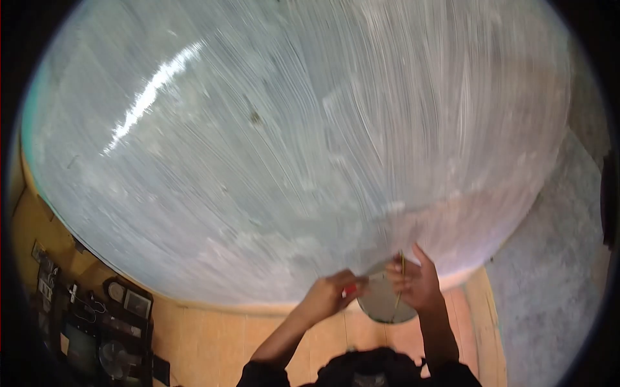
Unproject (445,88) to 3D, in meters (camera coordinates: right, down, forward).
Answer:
(0.222, -0.188, 0.239)

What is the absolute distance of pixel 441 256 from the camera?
718mm

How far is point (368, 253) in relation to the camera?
641 millimetres

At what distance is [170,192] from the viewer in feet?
1.330

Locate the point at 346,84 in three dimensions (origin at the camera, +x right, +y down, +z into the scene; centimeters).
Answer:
(4.8, -17.0, 25.4)

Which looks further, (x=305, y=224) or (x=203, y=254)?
(x=203, y=254)

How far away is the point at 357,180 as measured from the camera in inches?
15.70

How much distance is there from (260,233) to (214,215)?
0.444ft

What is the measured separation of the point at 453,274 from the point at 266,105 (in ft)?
4.212

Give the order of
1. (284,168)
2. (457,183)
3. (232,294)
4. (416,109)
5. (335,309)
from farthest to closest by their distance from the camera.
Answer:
(232,294), (457,183), (284,168), (335,309), (416,109)

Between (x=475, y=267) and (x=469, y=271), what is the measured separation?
0.054m

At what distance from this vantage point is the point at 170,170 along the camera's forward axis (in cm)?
35.4

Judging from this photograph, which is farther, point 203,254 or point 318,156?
point 203,254

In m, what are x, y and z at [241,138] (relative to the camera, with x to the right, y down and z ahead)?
(-0.126, -0.107, 0.318)

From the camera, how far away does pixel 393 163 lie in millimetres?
366

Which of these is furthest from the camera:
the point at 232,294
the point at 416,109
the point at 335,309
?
the point at 232,294

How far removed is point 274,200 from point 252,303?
104.4cm

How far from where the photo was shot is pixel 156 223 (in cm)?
50.8

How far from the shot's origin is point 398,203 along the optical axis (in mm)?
458

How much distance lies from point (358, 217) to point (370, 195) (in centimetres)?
8.3

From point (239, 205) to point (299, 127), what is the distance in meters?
0.241

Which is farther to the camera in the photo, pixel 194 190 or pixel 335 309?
pixel 194 190

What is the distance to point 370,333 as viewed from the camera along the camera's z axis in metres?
1.279
